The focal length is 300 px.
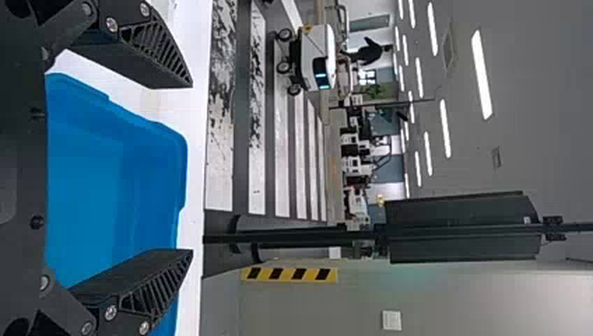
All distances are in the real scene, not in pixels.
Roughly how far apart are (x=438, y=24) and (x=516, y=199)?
6.14 meters

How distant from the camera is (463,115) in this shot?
5.29m

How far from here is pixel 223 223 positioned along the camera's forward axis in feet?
7.53

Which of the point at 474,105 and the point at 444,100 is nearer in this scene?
the point at 474,105

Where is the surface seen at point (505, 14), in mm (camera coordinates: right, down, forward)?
(2373, -1765, 3497)

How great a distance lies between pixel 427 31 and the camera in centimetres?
728.4

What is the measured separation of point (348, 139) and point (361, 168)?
3.466 feet

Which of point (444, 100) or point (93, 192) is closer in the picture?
point (93, 192)

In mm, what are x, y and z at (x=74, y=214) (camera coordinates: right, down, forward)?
(-311, 66, 413)

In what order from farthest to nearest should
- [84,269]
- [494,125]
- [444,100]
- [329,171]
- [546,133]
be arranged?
[329,171], [444,100], [494,125], [546,133], [84,269]

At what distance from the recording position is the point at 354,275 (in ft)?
7.47

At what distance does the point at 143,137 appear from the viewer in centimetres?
46.8

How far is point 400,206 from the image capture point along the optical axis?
166.1 cm

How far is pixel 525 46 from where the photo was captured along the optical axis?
123.13 inches

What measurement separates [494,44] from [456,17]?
1.77 m

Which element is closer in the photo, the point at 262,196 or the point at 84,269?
the point at 84,269

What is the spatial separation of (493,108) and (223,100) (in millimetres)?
3605

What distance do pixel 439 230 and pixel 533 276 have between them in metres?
1.05

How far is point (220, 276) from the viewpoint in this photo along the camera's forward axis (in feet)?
7.17

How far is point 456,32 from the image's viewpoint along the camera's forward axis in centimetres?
533.9

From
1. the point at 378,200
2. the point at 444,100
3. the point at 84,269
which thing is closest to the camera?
the point at 84,269

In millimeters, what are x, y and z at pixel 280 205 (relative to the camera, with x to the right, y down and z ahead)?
(-251, 462, 3653)

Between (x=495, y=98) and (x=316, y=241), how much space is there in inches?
141.88
